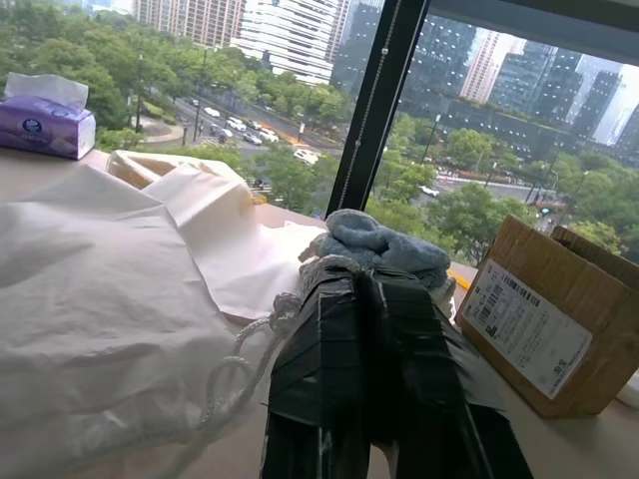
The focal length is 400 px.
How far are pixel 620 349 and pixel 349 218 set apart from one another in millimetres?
225

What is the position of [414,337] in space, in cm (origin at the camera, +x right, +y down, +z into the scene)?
(1.7, 1.6, 6.3)

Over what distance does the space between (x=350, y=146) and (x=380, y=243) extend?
264mm

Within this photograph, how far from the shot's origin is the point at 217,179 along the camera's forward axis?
45.2 cm

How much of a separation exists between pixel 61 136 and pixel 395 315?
59.8cm

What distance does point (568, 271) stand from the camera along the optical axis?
0.951 feet

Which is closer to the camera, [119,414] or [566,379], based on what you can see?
[119,414]

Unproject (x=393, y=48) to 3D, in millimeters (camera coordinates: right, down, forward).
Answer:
(106, -243, 488)

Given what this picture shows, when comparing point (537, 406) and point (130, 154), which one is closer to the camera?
point (537, 406)

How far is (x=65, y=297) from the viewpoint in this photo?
18.8cm

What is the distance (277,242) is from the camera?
1.326ft

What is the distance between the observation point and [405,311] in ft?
0.226

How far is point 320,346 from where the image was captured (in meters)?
0.062

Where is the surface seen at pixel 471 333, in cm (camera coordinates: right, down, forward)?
(14.6, 8.3, 35.2)

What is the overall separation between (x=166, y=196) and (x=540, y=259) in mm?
351

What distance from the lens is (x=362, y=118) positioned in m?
0.532

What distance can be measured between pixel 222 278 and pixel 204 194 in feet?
0.480

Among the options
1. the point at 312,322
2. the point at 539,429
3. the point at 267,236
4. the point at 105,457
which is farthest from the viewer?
the point at 267,236

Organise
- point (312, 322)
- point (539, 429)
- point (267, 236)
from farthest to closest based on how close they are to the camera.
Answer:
point (267, 236) → point (539, 429) → point (312, 322)

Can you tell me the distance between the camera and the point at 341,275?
87 millimetres

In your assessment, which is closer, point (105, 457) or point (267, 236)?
point (105, 457)

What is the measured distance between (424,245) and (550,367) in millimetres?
133

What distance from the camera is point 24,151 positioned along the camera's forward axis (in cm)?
53.3
